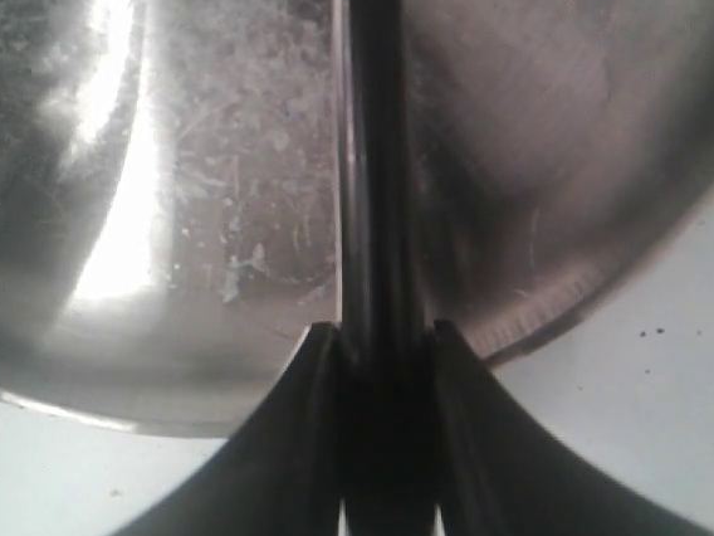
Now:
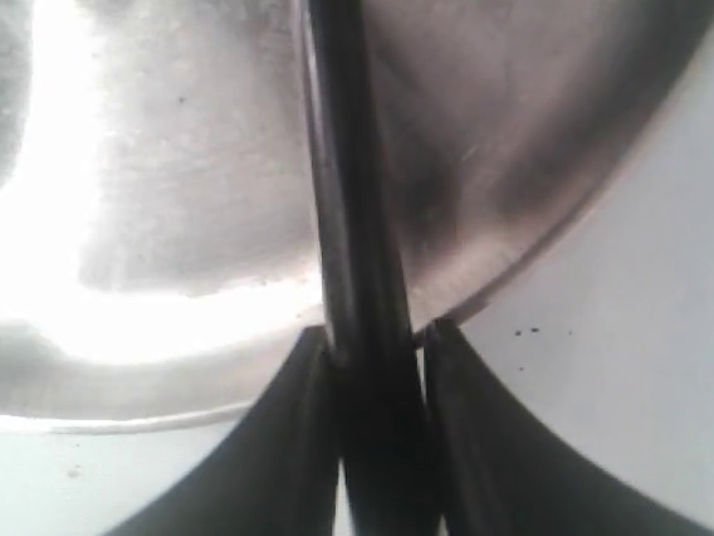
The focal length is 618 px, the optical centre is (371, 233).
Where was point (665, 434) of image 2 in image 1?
out of view
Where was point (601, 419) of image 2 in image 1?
out of view
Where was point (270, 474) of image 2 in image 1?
on the gripper
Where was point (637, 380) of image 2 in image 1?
out of view
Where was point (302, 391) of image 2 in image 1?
on the gripper
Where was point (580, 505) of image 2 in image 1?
on the gripper
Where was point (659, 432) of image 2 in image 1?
out of view
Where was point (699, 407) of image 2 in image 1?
out of view
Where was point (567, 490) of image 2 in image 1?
on the gripper
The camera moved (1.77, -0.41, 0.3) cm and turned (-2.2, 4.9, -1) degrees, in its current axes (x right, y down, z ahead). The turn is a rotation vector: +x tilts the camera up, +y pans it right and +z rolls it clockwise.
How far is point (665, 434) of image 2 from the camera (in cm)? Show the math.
Match in image 1: out of view, so can't triangulate
Estimated depth ≈ 15.0 cm
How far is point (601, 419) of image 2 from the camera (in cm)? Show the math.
Match in image 1: out of view, so can't triangulate
Estimated depth ≈ 15.0 cm
